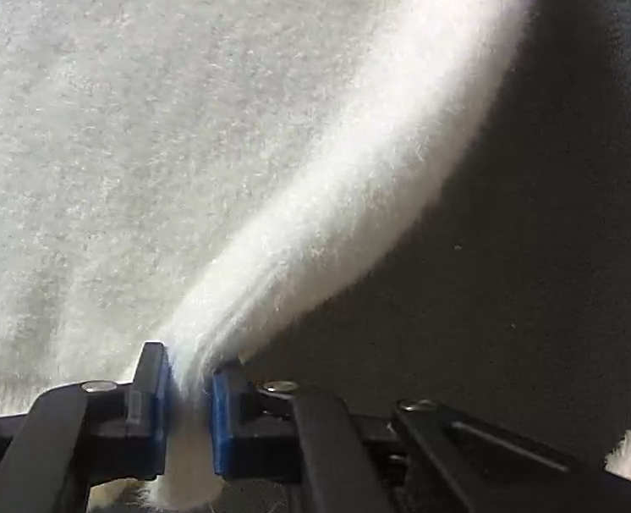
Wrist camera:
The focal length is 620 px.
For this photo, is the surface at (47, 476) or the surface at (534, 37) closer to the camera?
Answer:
It looks like the surface at (47, 476) is nearer.
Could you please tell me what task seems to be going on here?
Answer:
A gripper seems to be grasping the edge of a fuzzy white piece of fabric, perhaps to move or fold it.
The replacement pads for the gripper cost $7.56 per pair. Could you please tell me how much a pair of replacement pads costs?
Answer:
$7.56 per pair
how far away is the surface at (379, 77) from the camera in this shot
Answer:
8.9 in.
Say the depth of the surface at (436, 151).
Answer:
Roughly 6.3 in.
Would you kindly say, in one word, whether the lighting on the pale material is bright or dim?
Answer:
Bright
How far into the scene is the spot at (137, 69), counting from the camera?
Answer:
11.2 in from the camera.
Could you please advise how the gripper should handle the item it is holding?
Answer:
Keep a gentle but secure grip and move slowly so the soft material isn't pulled or stretched.
